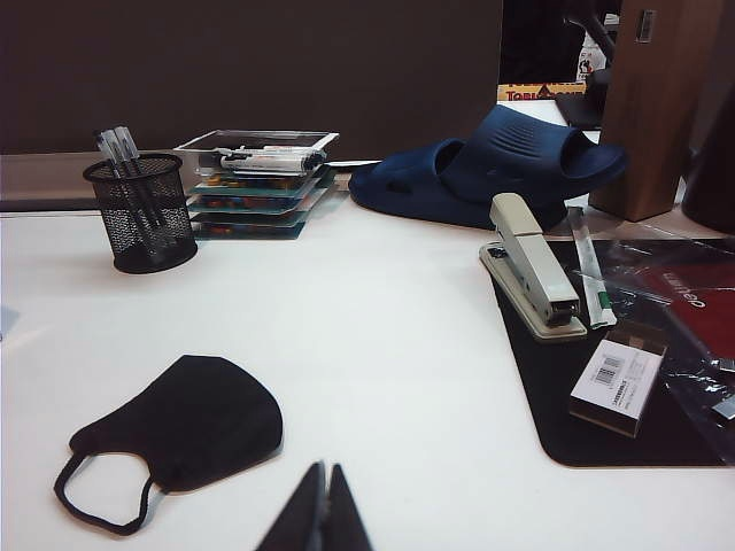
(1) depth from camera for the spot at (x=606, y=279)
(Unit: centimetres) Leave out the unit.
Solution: 44.7
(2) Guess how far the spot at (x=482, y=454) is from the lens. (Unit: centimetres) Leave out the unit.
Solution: 29.8
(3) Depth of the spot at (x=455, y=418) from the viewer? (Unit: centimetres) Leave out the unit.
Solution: 32.4
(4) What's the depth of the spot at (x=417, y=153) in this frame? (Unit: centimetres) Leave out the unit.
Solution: 62.7
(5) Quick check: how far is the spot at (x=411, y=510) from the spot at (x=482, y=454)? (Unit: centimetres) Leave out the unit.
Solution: 5.5
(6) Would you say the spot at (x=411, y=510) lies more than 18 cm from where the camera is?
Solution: yep
